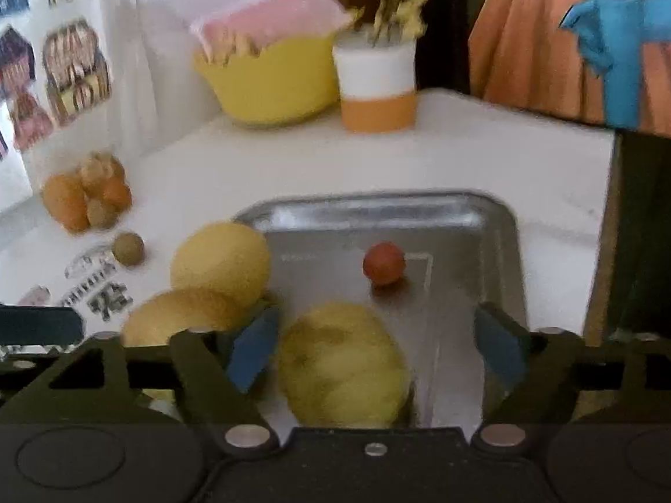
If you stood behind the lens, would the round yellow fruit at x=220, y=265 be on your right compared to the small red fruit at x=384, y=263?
no
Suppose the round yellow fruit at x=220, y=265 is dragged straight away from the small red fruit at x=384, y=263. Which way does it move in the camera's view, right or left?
left
